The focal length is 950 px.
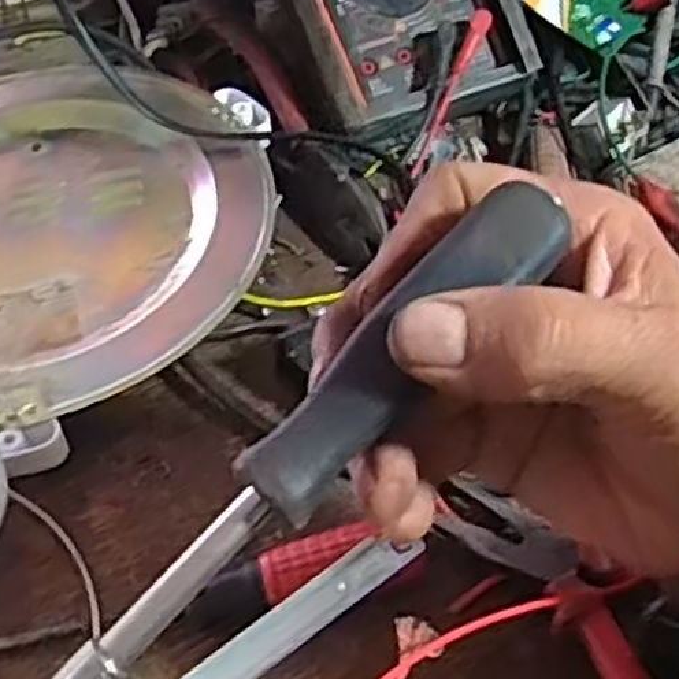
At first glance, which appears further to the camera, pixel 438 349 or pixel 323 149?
pixel 323 149

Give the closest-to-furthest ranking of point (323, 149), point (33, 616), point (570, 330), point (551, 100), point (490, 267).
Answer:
point (570, 330), point (490, 267), point (33, 616), point (323, 149), point (551, 100)

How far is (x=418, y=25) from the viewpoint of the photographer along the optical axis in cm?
45.6

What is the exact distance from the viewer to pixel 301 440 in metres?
0.21

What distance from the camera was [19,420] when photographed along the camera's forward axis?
1.181 ft

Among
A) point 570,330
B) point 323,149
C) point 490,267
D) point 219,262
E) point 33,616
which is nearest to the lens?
point 570,330

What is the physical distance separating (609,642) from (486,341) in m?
0.15

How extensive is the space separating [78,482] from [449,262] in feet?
0.66

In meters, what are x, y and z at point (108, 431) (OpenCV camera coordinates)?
(-0.089, 0.035, 0.378)

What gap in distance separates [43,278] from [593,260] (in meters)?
0.26

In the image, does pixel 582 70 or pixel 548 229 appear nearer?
pixel 548 229

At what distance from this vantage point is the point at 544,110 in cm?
50.1

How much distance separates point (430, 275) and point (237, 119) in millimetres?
268

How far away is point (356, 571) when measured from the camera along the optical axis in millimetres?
244

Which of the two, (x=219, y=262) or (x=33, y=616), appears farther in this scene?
(x=219, y=262)

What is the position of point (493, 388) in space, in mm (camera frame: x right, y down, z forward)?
(33, 10, 204)

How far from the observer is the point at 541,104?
0.50 metres

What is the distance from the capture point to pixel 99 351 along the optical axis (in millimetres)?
379

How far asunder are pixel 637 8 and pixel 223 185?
9.70 inches

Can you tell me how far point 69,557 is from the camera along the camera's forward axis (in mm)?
344

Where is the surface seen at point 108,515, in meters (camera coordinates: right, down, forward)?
(-0.083, 0.062, 0.355)

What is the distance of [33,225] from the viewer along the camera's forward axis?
0.43 metres

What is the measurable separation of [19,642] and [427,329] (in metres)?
0.20
